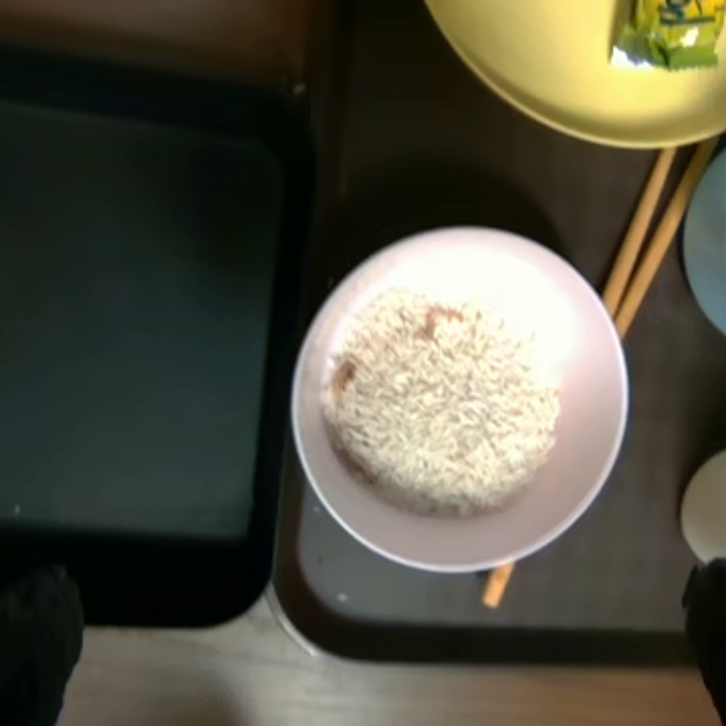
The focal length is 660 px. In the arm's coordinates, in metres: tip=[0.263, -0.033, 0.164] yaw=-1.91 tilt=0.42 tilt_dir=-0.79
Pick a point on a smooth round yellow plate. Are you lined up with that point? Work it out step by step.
Smooth round yellow plate: at (533, 43)
Where the gripper would land: (301, 425)
Gap right in the picture ≈ 0.094 m
Gap up in the picture ≈ 0.146 m
Picture right, in the arm's axes = (cos(yaw), sin(yaw)) = (cos(-1.91), sin(-1.91)) = (-0.333, -0.943)
Picture up, in the arm's axes = (-sin(yaw), cos(yaw)) = (0.943, -0.333)
Move = gap right × picture right + gap up × picture up = 0.094 × (-0.333, -0.943) + 0.146 × (0.943, -0.333) = (0.106, -0.137) m
New position = tip + move = (0.263, -0.033) + (0.106, -0.137) = (0.369, -0.170) m
Length of the move = √(0.106² + (-0.137)²) = 0.173 m
Lined up (within 0.02 m)? 0.173 ≥ 0.02, so no
